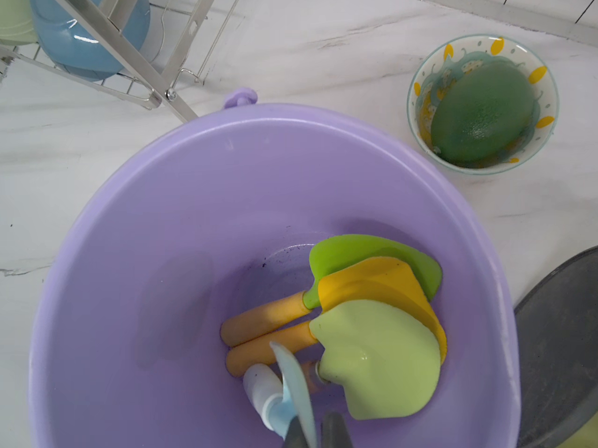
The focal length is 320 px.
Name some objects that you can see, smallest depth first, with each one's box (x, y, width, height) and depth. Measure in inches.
- light green spatula: [311, 300, 129, 119]; 6.4 in
- yellow spatula: [227, 257, 220, 120]; 6.4 in
- green spatula: [220, 234, 222, 113]; 7.3 in
- green avocado: [431, 61, 103, 105]; 10.0 in
- patterned bowl: [407, 34, 152, 141]; 11.1 in

